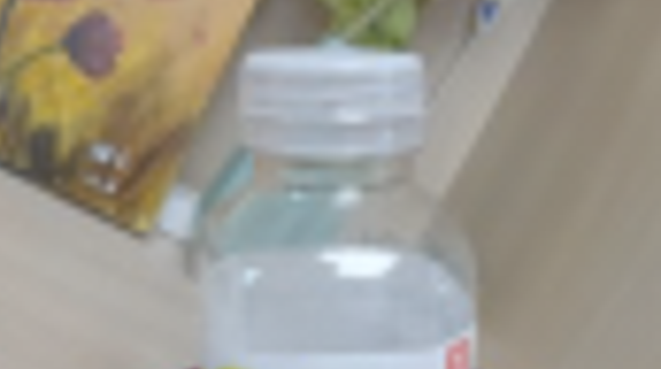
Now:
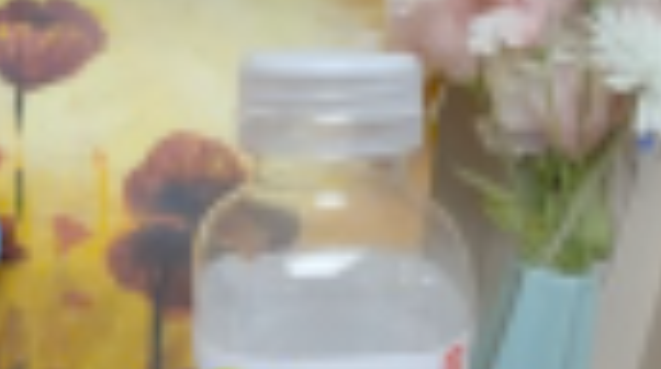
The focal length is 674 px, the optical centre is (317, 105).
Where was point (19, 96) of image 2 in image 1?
out of view
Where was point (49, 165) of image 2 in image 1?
out of view
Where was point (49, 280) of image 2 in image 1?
out of view
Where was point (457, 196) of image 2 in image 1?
out of view
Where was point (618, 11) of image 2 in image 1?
out of view
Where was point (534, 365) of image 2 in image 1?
hidden
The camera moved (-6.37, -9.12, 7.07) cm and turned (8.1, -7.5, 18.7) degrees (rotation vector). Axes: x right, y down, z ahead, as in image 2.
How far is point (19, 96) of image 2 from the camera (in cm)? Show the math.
Same point in image 1: out of view, so can't triangulate
Estimated depth ≈ 44.5 cm
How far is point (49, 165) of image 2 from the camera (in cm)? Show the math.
Same point in image 1: out of view, so can't triangulate
Estimated depth ≈ 43.7 cm
